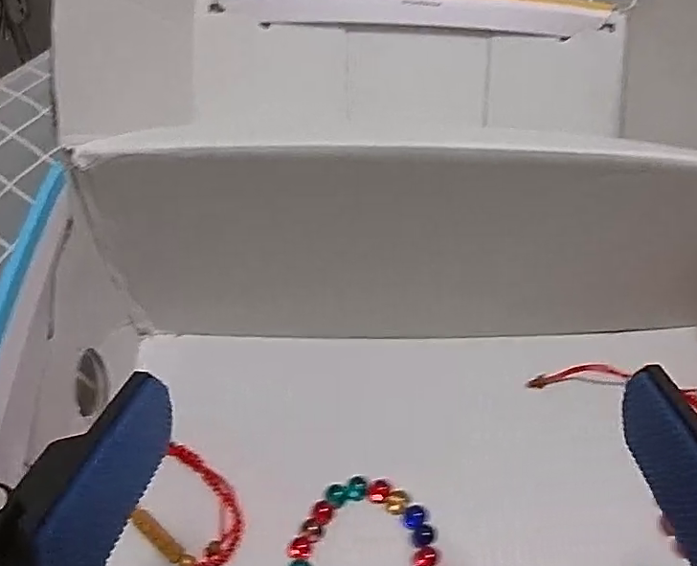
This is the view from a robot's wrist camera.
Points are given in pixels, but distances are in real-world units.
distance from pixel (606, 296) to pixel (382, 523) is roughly 15.7 centimeters
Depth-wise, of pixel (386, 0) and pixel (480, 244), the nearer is pixel (480, 244).
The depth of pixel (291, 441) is 26.8 centimeters.
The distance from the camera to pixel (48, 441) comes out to 19.4 centimeters.
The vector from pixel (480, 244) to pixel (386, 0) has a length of 24.9 centimeters.
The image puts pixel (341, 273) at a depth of 26.5 centimeters.
